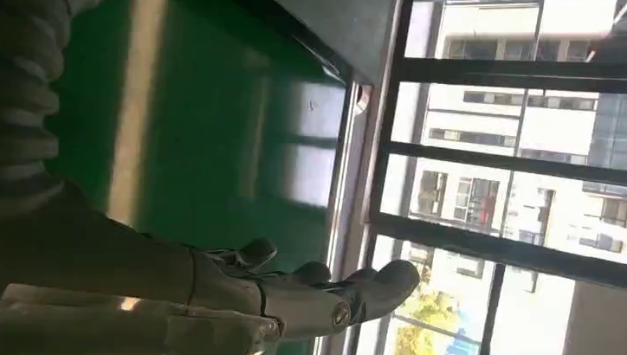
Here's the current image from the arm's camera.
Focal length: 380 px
camera distance the spot at pixel x=178, y=236 minus the spot at pixel x=96, y=16 (m): 0.11
